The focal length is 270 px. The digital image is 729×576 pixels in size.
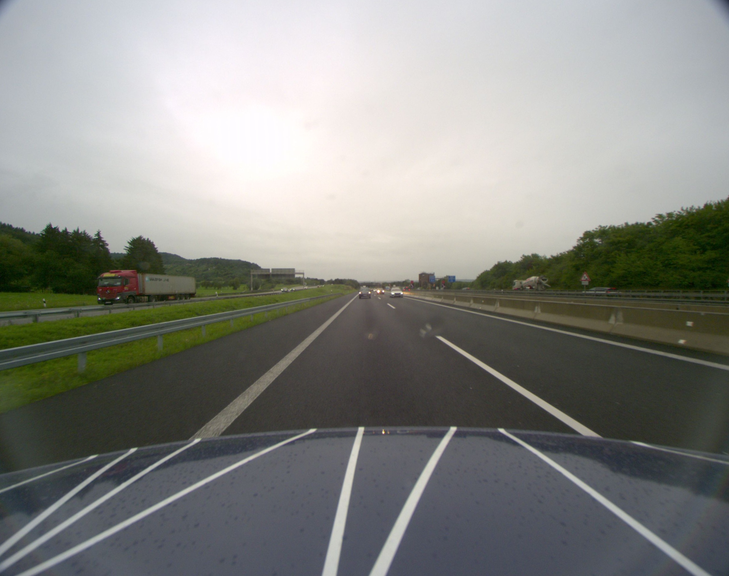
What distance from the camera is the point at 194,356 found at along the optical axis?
7.21 metres

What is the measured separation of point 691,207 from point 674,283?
49.3 feet

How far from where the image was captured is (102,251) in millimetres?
73122

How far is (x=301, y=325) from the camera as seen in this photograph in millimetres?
12585

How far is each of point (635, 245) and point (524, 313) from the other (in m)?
53.9

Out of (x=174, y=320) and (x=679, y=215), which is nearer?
(x=174, y=320)

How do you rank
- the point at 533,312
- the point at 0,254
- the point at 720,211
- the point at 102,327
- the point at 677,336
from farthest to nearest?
1. the point at 0,254
2. the point at 720,211
3. the point at 533,312
4. the point at 102,327
5. the point at 677,336

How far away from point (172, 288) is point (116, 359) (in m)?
37.0

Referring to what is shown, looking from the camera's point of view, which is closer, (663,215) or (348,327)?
(348,327)

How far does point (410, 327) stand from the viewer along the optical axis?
1104 cm

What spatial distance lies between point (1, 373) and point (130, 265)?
3736 inches

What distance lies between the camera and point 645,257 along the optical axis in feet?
151

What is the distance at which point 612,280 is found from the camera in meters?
48.3

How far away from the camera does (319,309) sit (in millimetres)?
22534

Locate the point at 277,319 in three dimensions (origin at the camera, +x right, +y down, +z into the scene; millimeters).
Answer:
(-5032, 1825, 15698)

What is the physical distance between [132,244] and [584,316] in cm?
10037

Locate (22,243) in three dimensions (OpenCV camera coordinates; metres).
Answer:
(-79.17, -10.27, 62.42)

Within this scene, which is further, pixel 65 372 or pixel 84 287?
pixel 84 287

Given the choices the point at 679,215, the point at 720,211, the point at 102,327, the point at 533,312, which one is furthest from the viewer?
the point at 679,215

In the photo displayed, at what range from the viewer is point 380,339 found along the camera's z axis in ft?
28.8

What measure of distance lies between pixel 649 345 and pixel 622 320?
1.07 metres

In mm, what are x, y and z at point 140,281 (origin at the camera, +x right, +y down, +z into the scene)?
(-26135, -696, 31502)

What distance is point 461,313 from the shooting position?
15737mm
